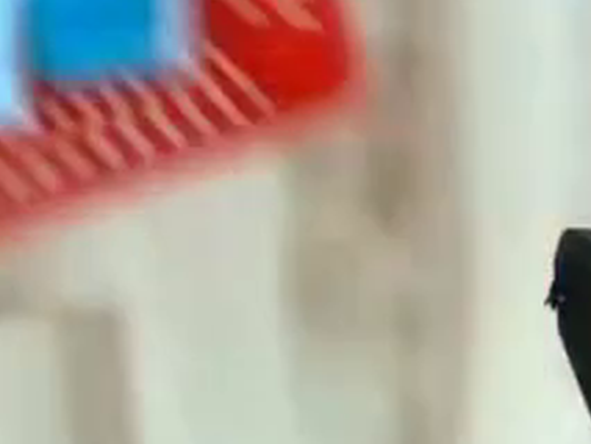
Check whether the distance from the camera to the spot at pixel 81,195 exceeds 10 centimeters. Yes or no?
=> yes
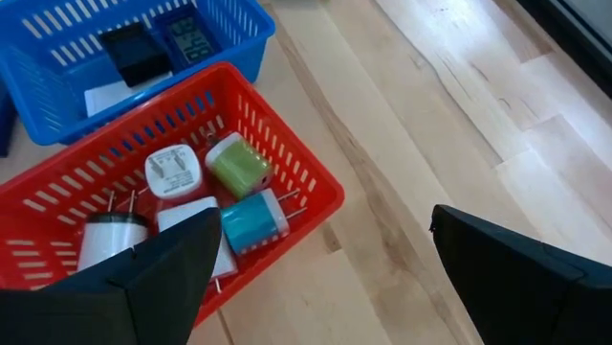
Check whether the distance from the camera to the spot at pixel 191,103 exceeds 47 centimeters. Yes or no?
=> no
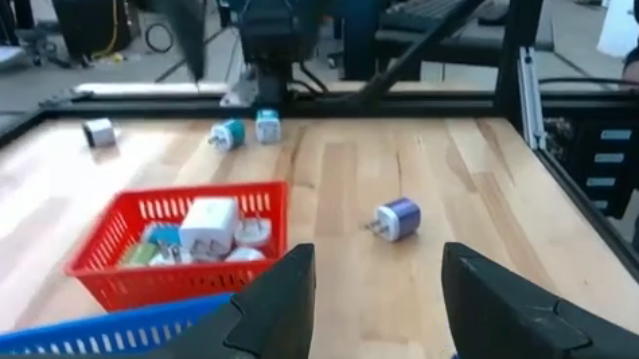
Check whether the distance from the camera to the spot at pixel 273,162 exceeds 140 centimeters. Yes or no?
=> no
